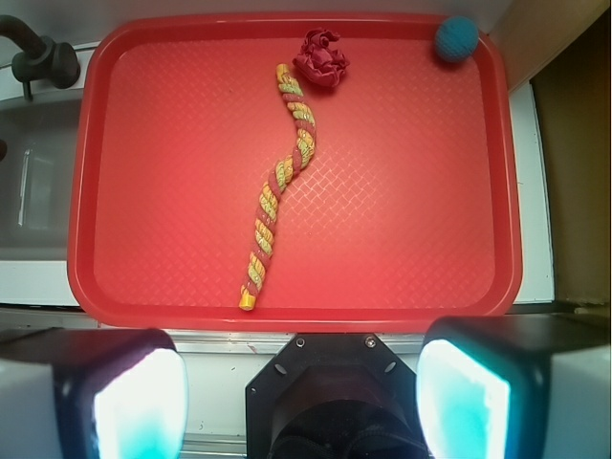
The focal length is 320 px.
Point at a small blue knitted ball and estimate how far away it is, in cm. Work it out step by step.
Pixel: (458, 38)
Endpoints: (435, 39), (478, 39)
Size in the image = 478 − 435 = 43 px
Actual size ≈ 3.9 cm
Distance = focal length × actual size / size in the image = 320 × 3.9 / 43 = 29.0 cm
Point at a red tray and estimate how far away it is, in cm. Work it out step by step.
Pixel: (412, 219)
Endpoints: (75, 172), (514, 172)
Size in the image = 514 − 75 = 439 px
Actual size ≈ 40.2 cm
Distance = focal length × actual size / size in the image = 320 × 40.2 / 439 = 29.3 cm
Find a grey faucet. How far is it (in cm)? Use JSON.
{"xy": [38, 53], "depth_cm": 26.7}
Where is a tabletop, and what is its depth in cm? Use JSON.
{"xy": [536, 191], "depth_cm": 28.5}
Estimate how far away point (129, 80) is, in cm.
29.8
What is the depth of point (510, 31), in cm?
26.9
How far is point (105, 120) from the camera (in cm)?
29.5
